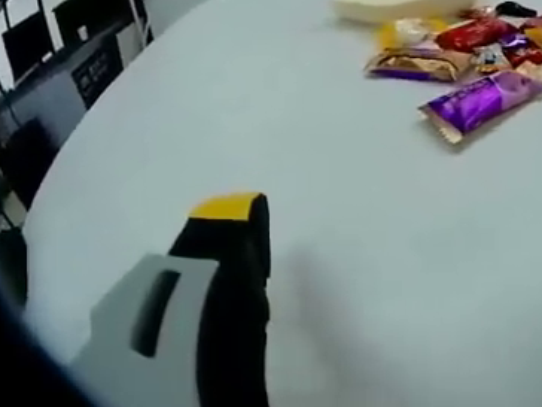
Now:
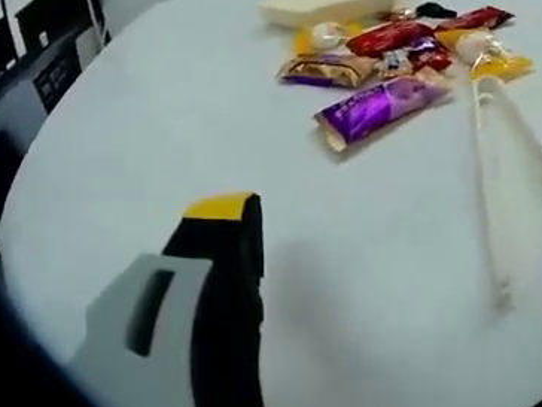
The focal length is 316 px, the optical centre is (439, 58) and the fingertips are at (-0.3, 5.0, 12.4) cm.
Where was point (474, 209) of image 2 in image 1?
out of view
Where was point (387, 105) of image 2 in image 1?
[499, 97]
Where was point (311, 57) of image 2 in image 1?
[399, 51]
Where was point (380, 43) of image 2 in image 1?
[471, 39]
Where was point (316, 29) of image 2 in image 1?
[399, 24]
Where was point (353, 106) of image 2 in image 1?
[464, 98]
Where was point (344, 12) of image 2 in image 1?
[426, 8]
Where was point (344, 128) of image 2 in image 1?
[457, 120]
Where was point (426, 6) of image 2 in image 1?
[505, 5]
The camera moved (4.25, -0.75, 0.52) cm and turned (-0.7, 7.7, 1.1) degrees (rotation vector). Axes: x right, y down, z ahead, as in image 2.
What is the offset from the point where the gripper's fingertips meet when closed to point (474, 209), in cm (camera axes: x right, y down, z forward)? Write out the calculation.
Same point in image 1: out of view, so can't triangulate
Depth by eye ~ 13.5 cm
Right of the camera ~ 1.6 cm
Down from the camera ~ 7.1 cm
Offset = (right, down, depth) - fingertips = (1.6, 7.1, 13.5) - (-0.3, 5.0, 12.4) = (1.9, 2.1, 1.1) cm
Between the fingers? no
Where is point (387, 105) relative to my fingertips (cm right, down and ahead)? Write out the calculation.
Same point in image 1: (499, 97)
Lens distortion: small
Without the rotation = (499, 97) rotated by (0.7, -7.7, -1.1) degrees = (456, 92)
Parallax in x = 456 - 387 = 69 px
Pixels from centre = 456 - 439 = 17 px
Depth = (focal length * move right - pixels from centre * move ahead) / parallax = (316 * 4.25 - 17 * 0.52) / 69 = (1343 - 8.84) / 69 = 1334.16 / 69 = 19.3 cm
Right of the camera = (x - centre x) * depth / focal length = (387 - 439) * 19.3 / 316 = -3.2 cm
Down from the camera = (y - centre y) * depth / focal length = (105 - 58) * 19.3 / 316 = 2.9 cm
Offset = (right, down, depth) - fingertips = (-3.2, 2.9, 19.3) - (-0.3, 5.0, 12.4) = (-2.9, -2.1, 6.9) cm
Between the fingers? no
